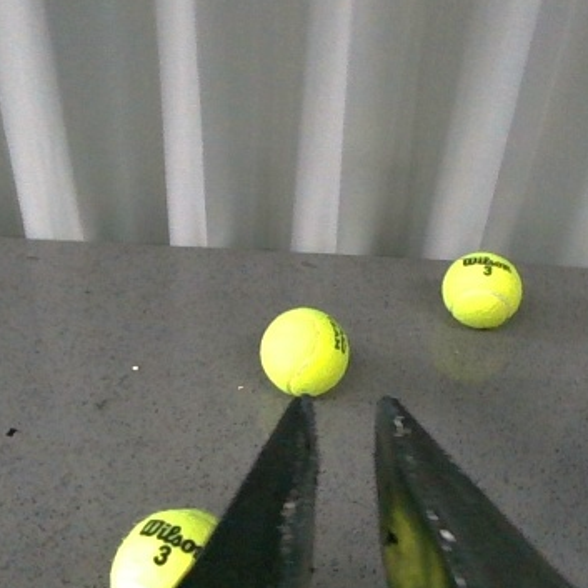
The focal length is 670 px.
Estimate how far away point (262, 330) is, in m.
0.587
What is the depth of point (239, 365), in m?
0.543
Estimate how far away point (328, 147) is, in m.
0.650
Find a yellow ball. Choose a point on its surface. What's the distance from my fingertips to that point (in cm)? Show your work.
Where the fingertips would meet: pixel (334, 422), depth ≈ 10.2 cm
Yellow ball: pixel (303, 352), depth ≈ 48.3 cm
Ahead = object depth - fingertip depth = 48.3 - 10.2 = 38.1 cm
Right of the fingertips ≈ 1.2 cm
Down from the fingertips ≈ 2.9 cm
Straight-line distance = sqrt(ahead^2 + right^2 + down^2) = sqrt(38.1^2 + 1.2^2 + 2.9^2) = 38.2 cm
